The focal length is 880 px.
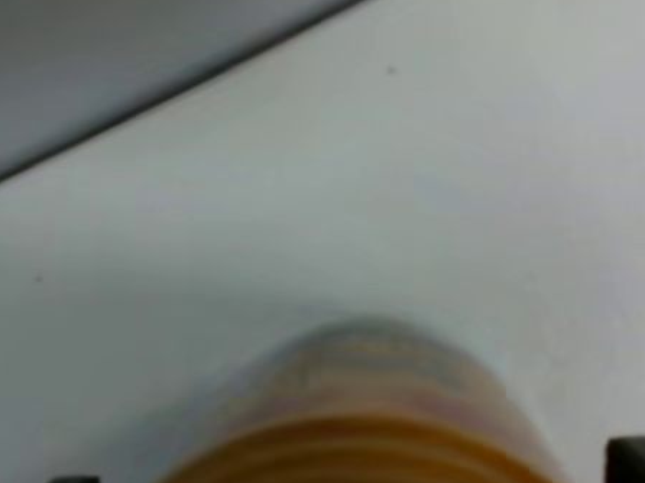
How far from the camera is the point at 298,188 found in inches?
5.40

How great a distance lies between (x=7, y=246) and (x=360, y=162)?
2.25 inches

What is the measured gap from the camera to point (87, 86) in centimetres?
13.6

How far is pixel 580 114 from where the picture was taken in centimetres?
13.4

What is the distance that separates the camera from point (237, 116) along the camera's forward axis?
0.138 meters

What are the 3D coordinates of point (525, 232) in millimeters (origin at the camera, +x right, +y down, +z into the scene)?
(31, -1, 134)

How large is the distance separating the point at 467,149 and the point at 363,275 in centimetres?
2.5

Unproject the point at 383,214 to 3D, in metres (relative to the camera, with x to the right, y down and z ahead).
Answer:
(0.009, -0.004, 0.136)

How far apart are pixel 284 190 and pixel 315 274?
0.55 inches

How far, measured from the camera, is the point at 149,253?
5.41 inches

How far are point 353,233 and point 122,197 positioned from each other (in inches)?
1.45

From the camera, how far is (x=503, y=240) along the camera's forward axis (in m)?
0.134

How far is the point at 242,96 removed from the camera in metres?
0.138

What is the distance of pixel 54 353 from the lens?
0.138m

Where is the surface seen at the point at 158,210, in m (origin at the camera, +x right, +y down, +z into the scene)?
(-0.026, -0.005, 0.138)

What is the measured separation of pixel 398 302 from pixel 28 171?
6.3cm

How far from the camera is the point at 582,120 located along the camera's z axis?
5.28 inches
